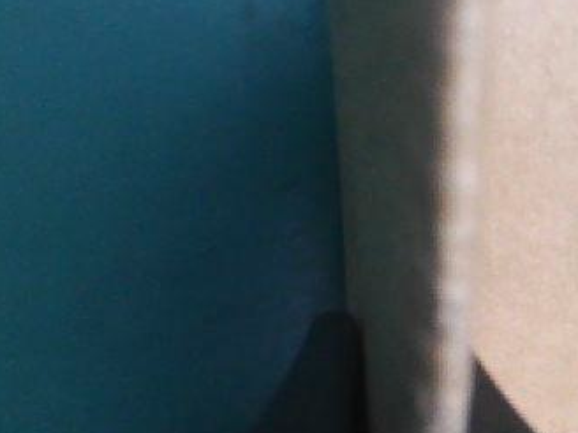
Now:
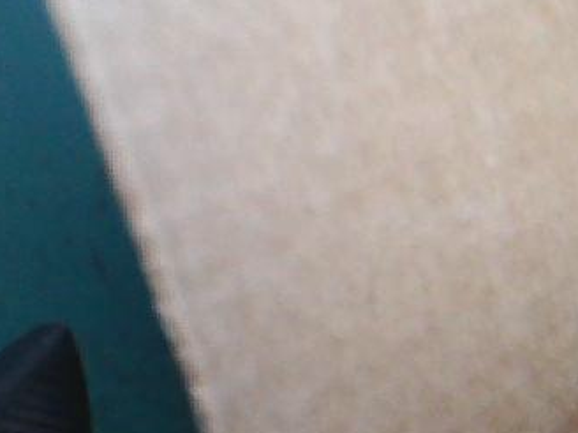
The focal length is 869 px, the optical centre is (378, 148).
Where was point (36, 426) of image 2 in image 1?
on the gripper
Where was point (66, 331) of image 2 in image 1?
on the gripper
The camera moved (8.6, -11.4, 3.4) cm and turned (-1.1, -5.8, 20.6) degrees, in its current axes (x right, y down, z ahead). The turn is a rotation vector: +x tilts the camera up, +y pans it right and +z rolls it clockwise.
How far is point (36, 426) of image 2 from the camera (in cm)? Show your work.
Same point in image 1: it moves with the camera, so can't triangulate
Estimated depth ≈ 10.3 cm
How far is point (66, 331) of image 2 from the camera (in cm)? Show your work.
Same point in image 1: it moves with the camera, so can't triangulate
Estimated depth ≈ 11.3 cm
